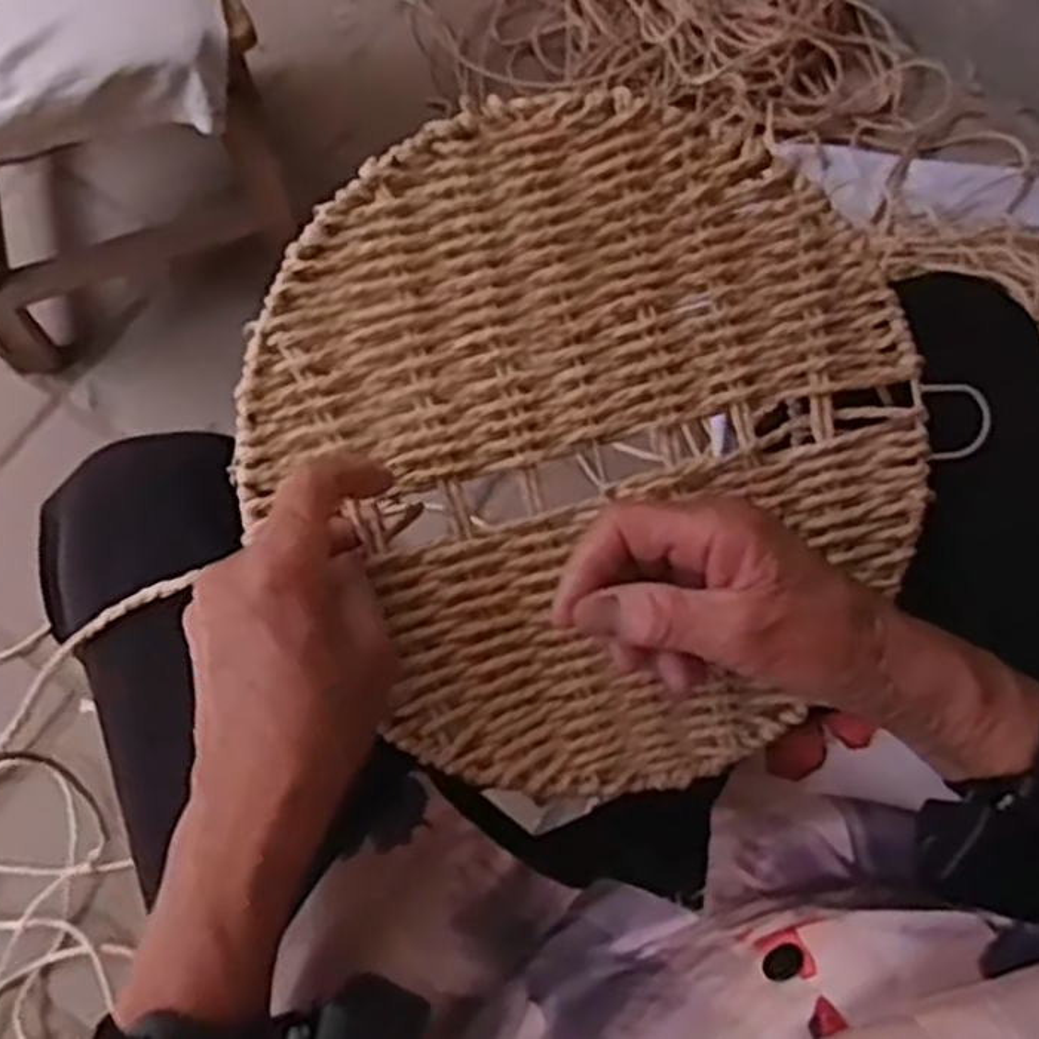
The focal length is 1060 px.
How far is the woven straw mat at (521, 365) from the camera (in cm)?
44.0
